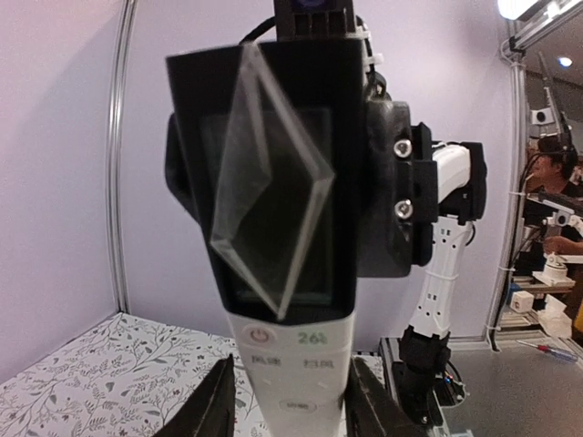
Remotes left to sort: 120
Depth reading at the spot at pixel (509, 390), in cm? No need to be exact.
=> 45
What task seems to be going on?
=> A robot gripper seems to be picking up or moving a remote control.
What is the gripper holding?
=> A black and white remote control
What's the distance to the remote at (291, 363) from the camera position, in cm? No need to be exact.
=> 7
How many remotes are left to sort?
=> 120 remotes
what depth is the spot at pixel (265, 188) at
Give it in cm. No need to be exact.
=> 5
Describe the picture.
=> A black and white remote control is held up close to the camera above a leaf-patterned surface, with pale walls, another robot arm and a person in the background.
